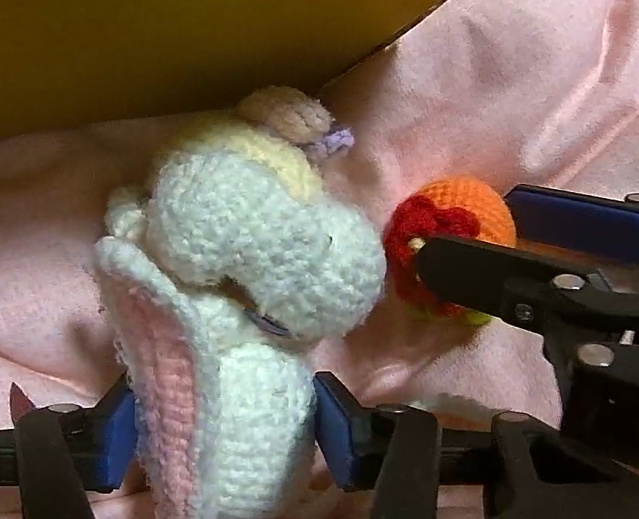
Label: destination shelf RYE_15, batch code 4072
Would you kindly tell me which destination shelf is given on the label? The destination shelf is RYE_15.
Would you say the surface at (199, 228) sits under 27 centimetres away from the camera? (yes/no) Yes
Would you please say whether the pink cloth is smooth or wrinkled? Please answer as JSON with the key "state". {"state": "wrinkled"}
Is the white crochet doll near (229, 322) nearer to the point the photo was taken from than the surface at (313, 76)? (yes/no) Yes
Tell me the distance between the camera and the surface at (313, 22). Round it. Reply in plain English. The camera sees the surface at (313, 22) at a depth of 14 centimetres.
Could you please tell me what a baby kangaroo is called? A baby kangaroo is called a joey.
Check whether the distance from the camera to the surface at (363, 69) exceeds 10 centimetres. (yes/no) Yes
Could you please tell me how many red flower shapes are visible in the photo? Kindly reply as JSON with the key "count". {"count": 1}
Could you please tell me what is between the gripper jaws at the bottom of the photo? A white crocheted toy with a pink-lined ear is between the jaws.
